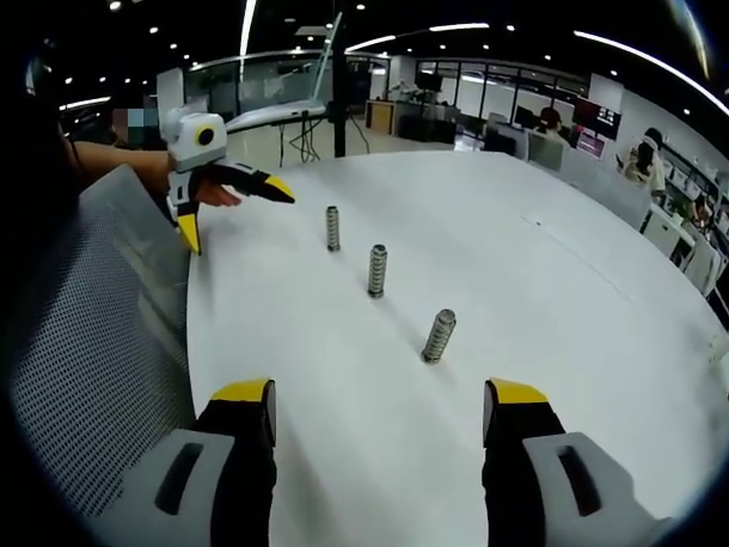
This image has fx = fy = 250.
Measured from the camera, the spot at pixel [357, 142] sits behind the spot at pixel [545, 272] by 3.226 m.
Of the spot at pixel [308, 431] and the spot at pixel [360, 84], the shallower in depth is the spot at pixel [308, 431].
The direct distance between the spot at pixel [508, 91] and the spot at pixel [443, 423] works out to 5.778 m.
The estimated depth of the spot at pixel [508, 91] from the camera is 3.490 m.
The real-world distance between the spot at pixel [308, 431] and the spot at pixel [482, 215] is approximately 0.427 m.
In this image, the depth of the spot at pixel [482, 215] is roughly 0.418 m.
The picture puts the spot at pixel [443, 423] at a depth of 0.156 m.
